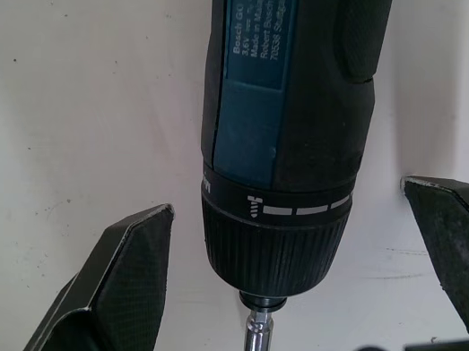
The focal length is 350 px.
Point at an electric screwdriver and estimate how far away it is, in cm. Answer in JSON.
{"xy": [299, 29], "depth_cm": 6.6}
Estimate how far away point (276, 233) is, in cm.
8.5
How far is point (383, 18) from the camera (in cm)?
7.4
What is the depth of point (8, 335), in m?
0.171
